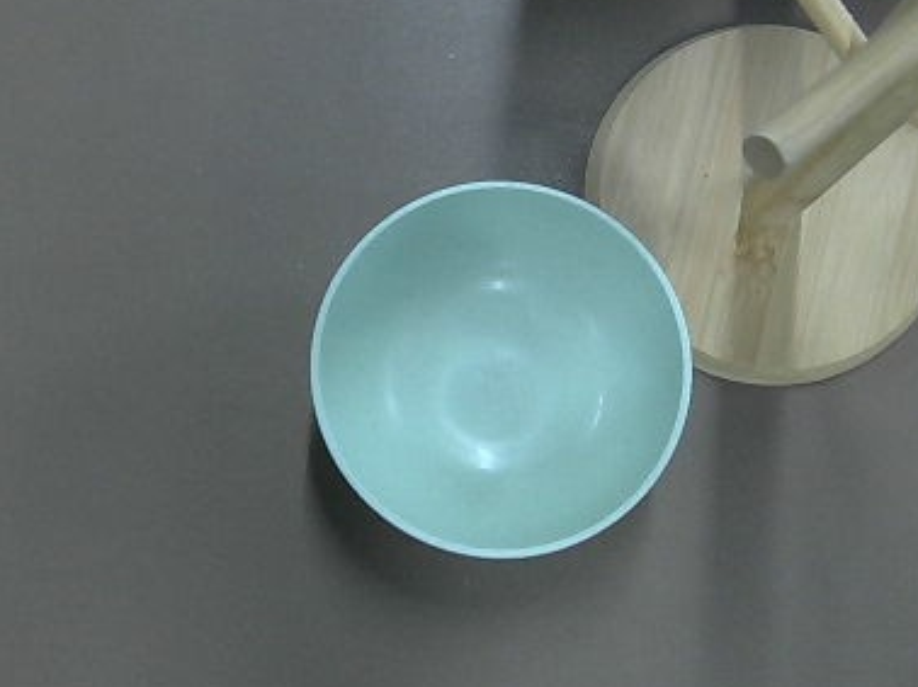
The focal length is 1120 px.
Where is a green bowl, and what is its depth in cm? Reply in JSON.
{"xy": [499, 370], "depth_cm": 43.8}
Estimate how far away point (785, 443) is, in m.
0.448
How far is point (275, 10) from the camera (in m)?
0.474
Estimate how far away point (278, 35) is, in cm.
47.2
